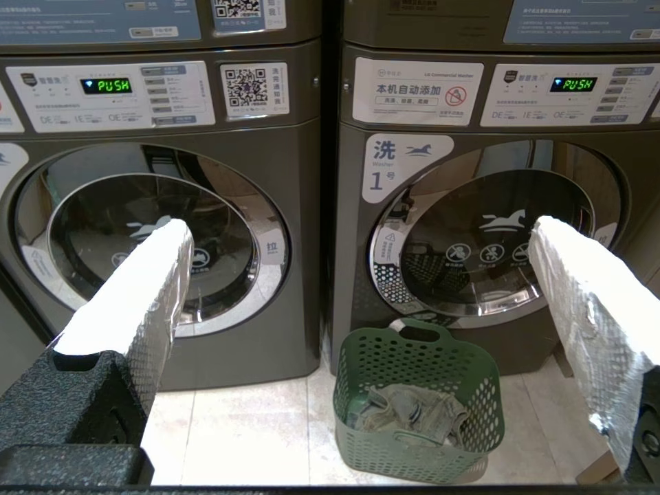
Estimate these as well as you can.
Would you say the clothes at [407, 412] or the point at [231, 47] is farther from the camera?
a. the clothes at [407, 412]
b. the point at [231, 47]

a

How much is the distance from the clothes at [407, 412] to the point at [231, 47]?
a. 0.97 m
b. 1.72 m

a

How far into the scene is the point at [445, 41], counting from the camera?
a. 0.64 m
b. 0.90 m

a

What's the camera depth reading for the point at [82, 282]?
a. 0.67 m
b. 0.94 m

b

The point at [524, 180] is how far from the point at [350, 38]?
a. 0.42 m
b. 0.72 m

a

